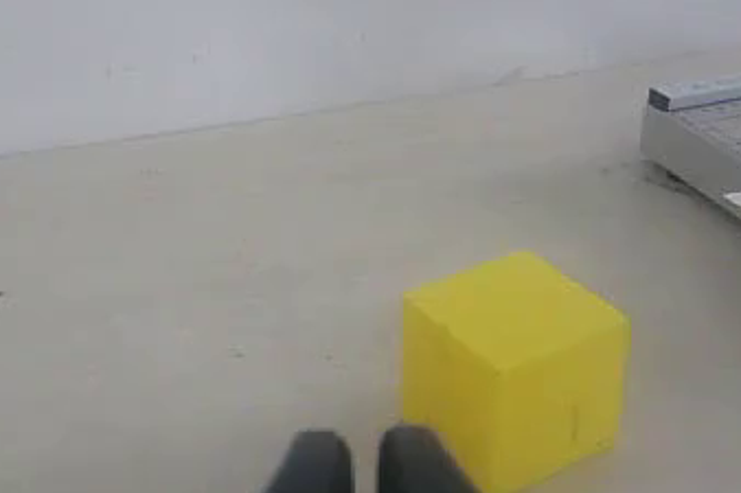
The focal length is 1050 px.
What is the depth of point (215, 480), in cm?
39.6
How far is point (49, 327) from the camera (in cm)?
48.0
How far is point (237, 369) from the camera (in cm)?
45.5
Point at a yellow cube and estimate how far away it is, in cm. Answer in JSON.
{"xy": [511, 351], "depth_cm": 36.8}
